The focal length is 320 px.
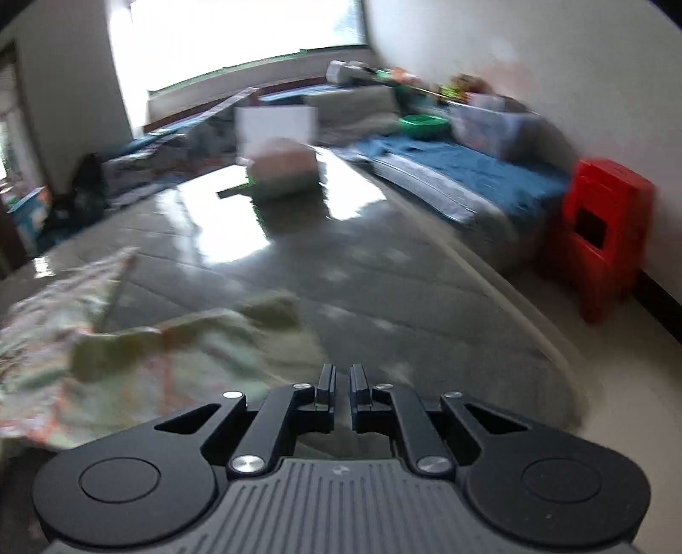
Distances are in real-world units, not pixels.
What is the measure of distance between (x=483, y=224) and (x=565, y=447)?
1.040 m

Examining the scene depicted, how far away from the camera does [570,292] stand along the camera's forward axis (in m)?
1.048

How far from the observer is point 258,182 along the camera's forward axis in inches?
16.42

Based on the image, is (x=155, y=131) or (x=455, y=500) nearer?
(x=455, y=500)

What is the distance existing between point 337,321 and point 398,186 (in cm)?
124.9

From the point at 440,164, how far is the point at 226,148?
125.1 cm

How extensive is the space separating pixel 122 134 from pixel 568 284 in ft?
8.741

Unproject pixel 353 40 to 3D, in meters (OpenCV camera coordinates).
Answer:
(0.109, -2.446, 2.282)

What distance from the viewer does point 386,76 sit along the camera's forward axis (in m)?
1.943

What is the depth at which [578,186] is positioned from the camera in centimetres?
86.8

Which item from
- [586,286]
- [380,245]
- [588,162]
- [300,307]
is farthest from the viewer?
[586,286]

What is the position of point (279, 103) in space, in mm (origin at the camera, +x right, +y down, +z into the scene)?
(-403, -1262, 1756)

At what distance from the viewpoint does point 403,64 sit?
2.050 meters

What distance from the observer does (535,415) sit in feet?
0.535

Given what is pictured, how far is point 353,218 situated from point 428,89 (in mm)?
2223

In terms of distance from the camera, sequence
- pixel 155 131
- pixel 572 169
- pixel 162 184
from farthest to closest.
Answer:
pixel 155 131 > pixel 162 184 > pixel 572 169

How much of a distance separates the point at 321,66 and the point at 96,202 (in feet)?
7.048

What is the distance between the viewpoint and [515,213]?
37.52 inches

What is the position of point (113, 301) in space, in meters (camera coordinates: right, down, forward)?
(-0.278, 0.005, 0.313)

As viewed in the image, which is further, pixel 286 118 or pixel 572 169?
pixel 572 169

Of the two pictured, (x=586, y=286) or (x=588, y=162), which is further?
(x=586, y=286)

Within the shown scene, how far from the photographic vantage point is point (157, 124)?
1.782 m

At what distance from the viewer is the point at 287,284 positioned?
0.289m
